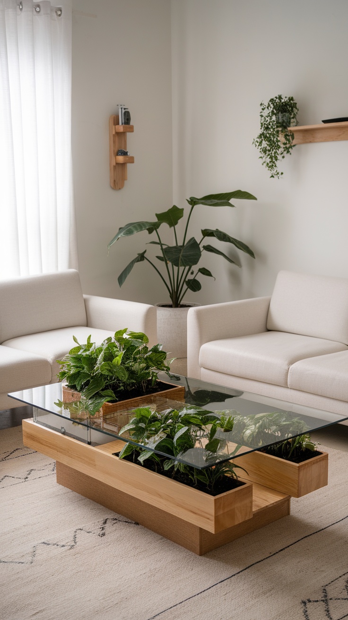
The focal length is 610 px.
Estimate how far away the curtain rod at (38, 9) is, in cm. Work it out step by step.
Edges: (17, 5), (62, 13)
True size: about 31.5 cm
Apparent size = sqrt((62 - 17)^2 + (13 - 5)^2) = 46 px
Distance from the camera = focal length * true size / apparent size = 610 * 31.5 / 46 = 417.7 cm
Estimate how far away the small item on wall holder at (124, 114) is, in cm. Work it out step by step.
Edges: (124, 104), (124, 125)
True size: about 16.0 cm
Apparent size = 125 - 104 = 21 px
Distance from the camera = focal length * true size / apparent size = 610 * 16.0 / 21 = 464.8 cm
